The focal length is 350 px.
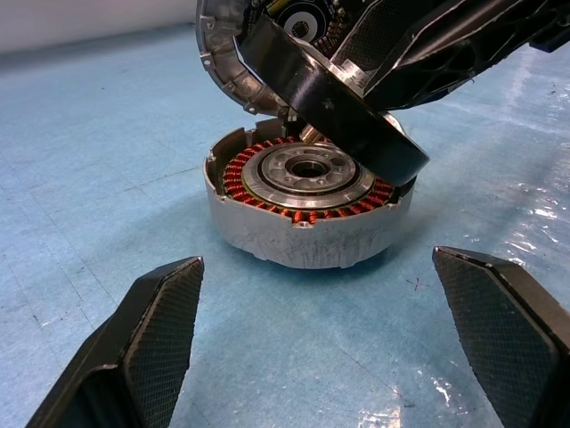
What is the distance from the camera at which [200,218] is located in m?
0.180

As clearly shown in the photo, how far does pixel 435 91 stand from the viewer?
4.03 inches

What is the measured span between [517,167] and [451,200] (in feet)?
0.215

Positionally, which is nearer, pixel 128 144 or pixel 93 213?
pixel 93 213

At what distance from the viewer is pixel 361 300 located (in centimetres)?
14.0

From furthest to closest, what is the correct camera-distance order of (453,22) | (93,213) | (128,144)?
(128,144) > (93,213) > (453,22)

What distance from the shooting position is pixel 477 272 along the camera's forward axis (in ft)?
0.266

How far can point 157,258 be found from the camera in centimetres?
15.8

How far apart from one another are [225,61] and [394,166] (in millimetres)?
90

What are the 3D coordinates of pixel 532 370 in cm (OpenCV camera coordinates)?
(4.6, 2.9, 6.5)

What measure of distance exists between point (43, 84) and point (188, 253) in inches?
10.66

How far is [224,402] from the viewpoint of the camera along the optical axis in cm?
11.0

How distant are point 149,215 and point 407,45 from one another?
14.1cm

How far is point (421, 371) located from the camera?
11.9 cm

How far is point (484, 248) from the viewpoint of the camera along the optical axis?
164mm

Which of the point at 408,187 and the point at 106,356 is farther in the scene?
the point at 408,187

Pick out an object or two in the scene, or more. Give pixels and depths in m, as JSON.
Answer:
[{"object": "motor housing", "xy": [307, 209], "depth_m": 0.139}]

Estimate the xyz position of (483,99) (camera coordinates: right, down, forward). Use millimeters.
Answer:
(169, -100, 298)
